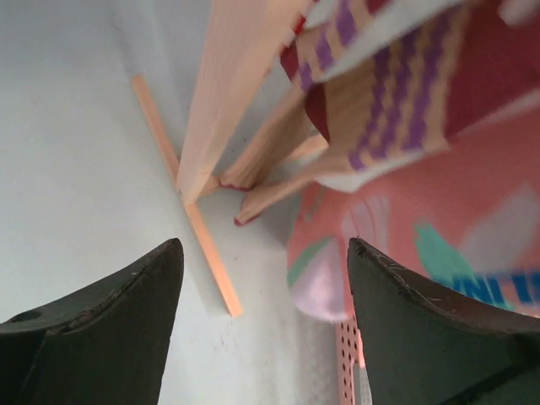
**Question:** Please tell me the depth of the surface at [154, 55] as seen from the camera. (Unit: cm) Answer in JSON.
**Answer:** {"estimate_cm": 41.0}

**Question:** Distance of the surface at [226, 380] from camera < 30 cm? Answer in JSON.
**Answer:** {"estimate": false}

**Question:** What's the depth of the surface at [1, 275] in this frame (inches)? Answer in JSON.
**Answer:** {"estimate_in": 13.2}

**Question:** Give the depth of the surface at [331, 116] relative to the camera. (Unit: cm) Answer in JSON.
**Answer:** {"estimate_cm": 19.6}

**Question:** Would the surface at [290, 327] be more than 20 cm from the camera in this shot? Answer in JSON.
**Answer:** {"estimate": true}

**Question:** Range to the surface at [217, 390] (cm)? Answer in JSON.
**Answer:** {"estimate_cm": 37.6}

